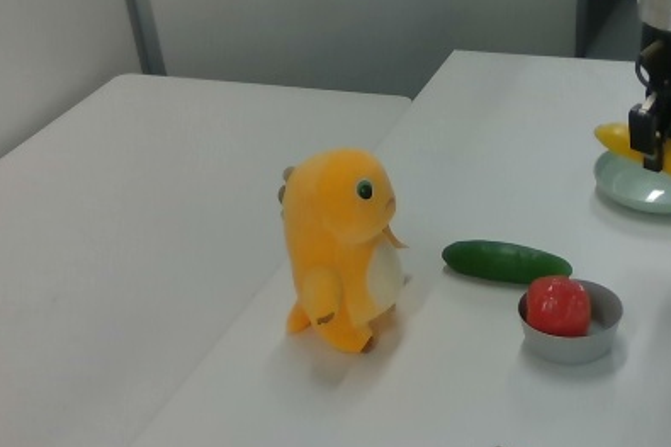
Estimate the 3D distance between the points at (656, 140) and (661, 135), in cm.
1.7
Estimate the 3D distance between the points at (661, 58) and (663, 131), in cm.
9.2
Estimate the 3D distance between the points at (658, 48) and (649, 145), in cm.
10.8
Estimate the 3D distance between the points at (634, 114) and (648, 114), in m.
0.02
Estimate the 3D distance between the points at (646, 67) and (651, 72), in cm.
0.8
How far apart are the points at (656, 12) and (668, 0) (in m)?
0.02
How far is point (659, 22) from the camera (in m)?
1.05
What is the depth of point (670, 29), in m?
1.05
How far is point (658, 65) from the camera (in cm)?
108.7
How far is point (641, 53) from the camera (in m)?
1.10
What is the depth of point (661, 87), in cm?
110.0
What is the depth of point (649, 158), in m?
1.17
